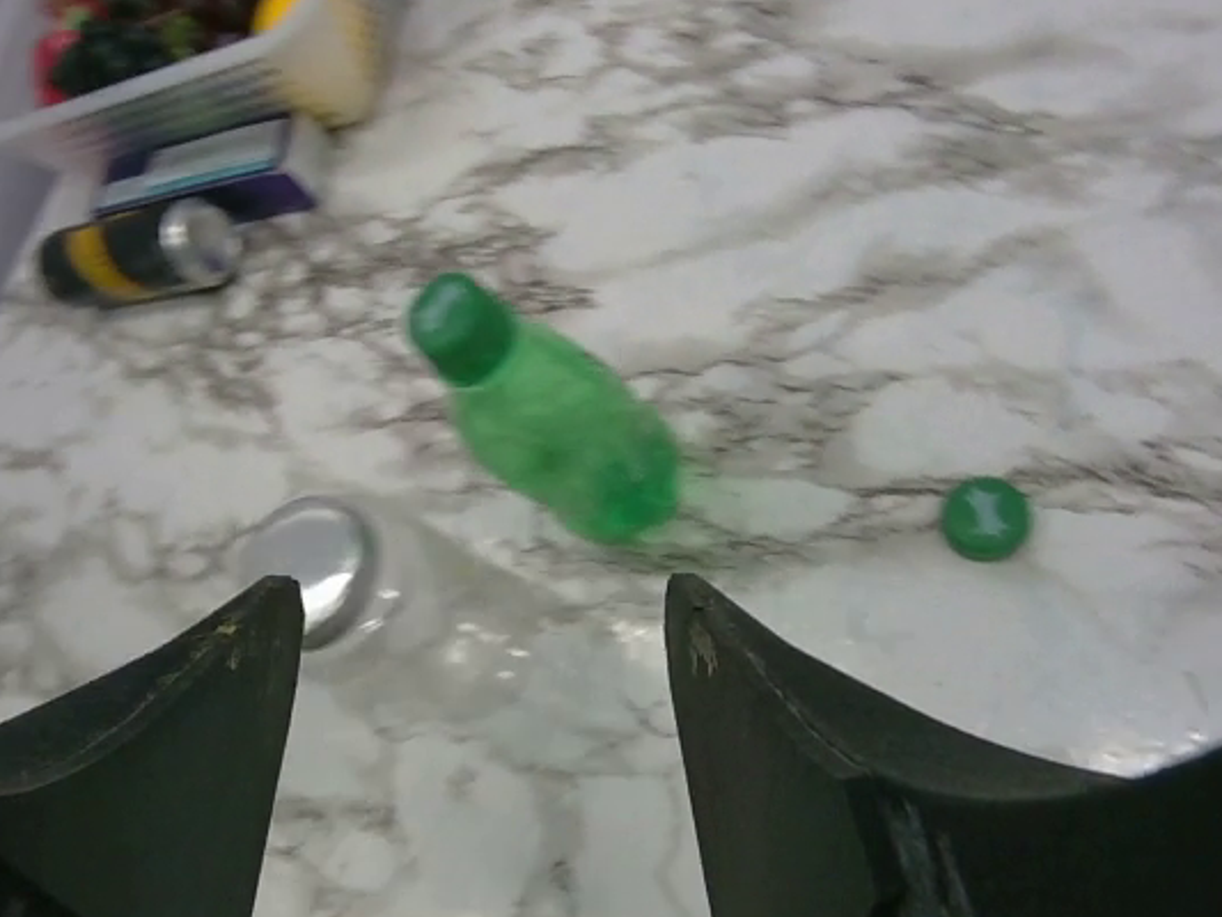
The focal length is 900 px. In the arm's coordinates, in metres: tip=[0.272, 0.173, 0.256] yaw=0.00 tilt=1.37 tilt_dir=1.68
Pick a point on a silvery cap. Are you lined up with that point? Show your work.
Silvery cap: pixel (317, 565)
Spot straight below the gripper: (797, 775)
Error right in the image ≈ -0.124 m
Error up in the image ≈ 0.063 m
Image right, in the arm's axes = (cos(yaw), sin(yaw)) = (cos(0.00), sin(0.00)) = (1.000, 0.000)
Image up, in the arm's axes = (-sin(yaw), cos(yaw)) = (0.000, 1.000)
Move = error right × image right + error up × image up = -0.124 × (1.000, 0.000) + 0.063 × (0.000, 1.000) = (-0.124, 0.063) m
Goal = tip + move = (0.272, 0.173) + (-0.124, 0.063) = (0.148, 0.236) m
Length of the move = √((-0.124)² + 0.063²) = 0.139 m
Lined up (within 0.02 m)? 0.139 ≥ 0.02, so no
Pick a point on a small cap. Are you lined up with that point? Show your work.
Small cap: pixel (984, 519)
Spot straight below the gripper: (797, 775)
Error right in the image ≈ 0.082 m
Error up in the image ≈ 0.079 m
Image right, in the arm's axes = (cos(yaw), sin(yaw)) = (cos(0.00), sin(0.00)) = (1.000, 0.000)
Image up, in the arm's axes = (-sin(yaw), cos(yaw)) = (0.000, 1.000)
Move = error right × image right + error up × image up = 0.082 × (1.000, 0.000) + 0.079 × (0.000, 1.000) = (0.082, 0.079) m
Goal = tip + move = (0.272, 0.173) + (0.082, 0.079) = (0.354, 0.252) m
Length of the move = √(0.082² + 0.079²) = 0.114 m
Lined up (within 0.02 m)? 0.114 ≥ 0.02, so no
